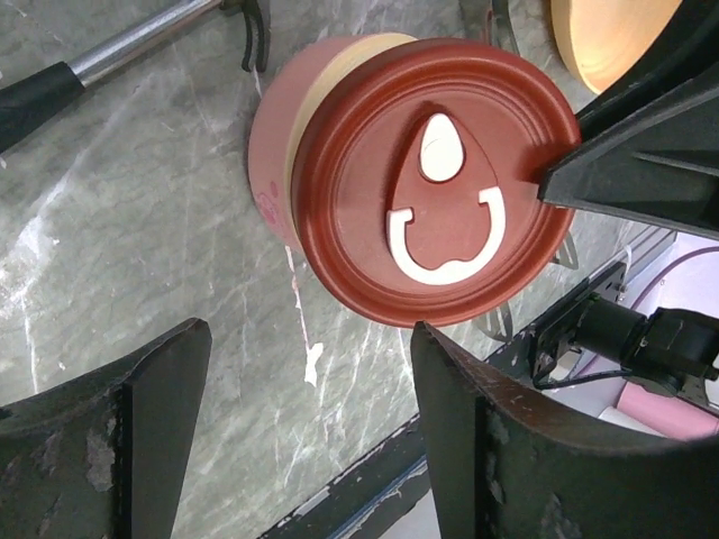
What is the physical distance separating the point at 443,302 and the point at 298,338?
0.12 m

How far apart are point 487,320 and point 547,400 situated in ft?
1.18

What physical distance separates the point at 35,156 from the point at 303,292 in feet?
0.51

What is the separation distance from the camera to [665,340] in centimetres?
50.3

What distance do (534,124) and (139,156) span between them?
0.16 m

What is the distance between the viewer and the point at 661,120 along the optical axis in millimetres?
178

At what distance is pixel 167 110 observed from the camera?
0.20 metres

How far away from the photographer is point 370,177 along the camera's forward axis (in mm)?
173

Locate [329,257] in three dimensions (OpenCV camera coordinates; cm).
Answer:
(-1.1, -0.4, 17.8)

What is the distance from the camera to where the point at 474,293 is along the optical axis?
206mm

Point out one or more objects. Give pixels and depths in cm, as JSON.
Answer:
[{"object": "lid", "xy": [433, 179], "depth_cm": 17.7}, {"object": "black-handled hammer", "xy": [23, 101], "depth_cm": 15.6}]

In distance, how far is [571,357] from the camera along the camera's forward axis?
593 millimetres

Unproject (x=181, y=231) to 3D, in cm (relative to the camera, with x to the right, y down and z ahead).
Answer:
(-8.4, -1.8, 22.3)

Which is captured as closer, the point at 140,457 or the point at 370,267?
the point at 140,457

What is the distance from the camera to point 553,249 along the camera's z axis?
0.663 ft

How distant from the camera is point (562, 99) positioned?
176 millimetres

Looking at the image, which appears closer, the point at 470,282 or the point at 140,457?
the point at 140,457

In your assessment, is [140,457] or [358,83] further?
[358,83]
